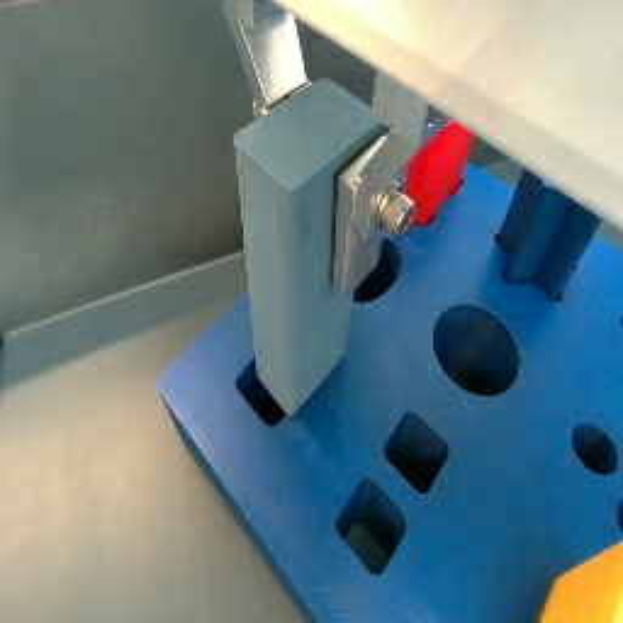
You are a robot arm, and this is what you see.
Prompt: Tell me if the spot at [66, 312] is nearer to the camera than 0.15 meters. Write 1 for yes and 0 for no.
Response: 0

Prompt: Judging from the image, how far is the spot at [434, 285] from the spot at [436, 225] in meters? Roughly is fine.
Response: 0.04 meters.

Prompt: Which is the more distant of the spot at [152, 276] and the spot at [439, 431]?
Response: The spot at [152, 276].

Prompt: Depth-wise, how much farther is the spot at [64, 500] than the spot at [475, 531] in meters? Roughly is fine.
Response: 0.06 meters.

Prompt: In this picture, how far from the camera is the spot at [436, 225] in meters? Roughly is fine.
Response: 0.24 meters.

Prompt: How far are the spot at [475, 531] and the spot at [66, 312] from each other in meters? Roughly is fine.
Response: 0.28 meters.

Prompt: does the spot at [434, 285] sit further than 0.5 meters away from the lens
Write 1 for yes and 0 for no.
Response: 0

